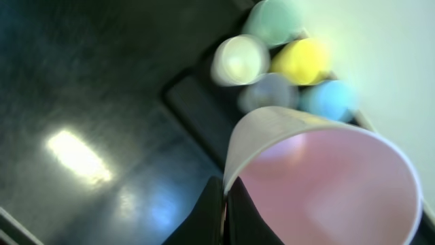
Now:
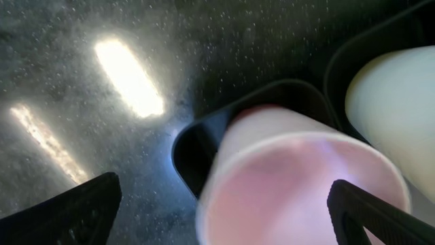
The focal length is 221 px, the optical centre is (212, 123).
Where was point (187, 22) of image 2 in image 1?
[151, 59]
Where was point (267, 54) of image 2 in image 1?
[184, 66]
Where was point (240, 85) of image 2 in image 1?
[176, 79]
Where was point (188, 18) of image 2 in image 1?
[151, 57]
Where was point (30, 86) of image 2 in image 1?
[86, 93]
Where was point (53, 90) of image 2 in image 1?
[97, 93]
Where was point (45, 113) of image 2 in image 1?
[93, 105]
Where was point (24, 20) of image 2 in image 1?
[85, 67]
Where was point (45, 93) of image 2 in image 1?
[93, 95]
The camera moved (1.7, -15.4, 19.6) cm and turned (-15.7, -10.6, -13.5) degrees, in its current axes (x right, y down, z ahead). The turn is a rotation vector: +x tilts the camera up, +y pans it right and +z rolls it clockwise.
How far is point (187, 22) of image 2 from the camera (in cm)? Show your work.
Match in image 1: (151, 59)
Lens distortion: small
Corrected for the turn = (151, 59) rotated by (15.7, 10.6, 13.5) degrees = (214, -20)
Disparity in y = -20 - 22 = -42 px
Pixels from centre = -20 - 123 = -143 px
Depth = (focal length · move down - pixels from centre · move ahead) / disparity = (221 · (-15.4) - (-143) · 19.6) / (-42) = (-3403.4 - (-2802.8)) / (-42) = -600.6 / (-42) = 14.3 cm
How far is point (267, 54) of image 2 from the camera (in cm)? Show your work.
Match in image 1: (184, 66)
Lens distortion: small
Corrected for the turn = (184, 66) rotated by (15.7, 10.6, 13.5) degrees = (248, -6)
Disparity in y = -6 - 54 = -60 px
Pixels from centre = -6 - 123 = -129 px
Depth = (focal length · move down - pixels from centre · move ahead) / disparity = (221 · (-15.4) - (-129) · 19.6) / (-60) = (-3403.4 - (-2528.4)) / (-60) = -875 / (-60) = 14.6 cm
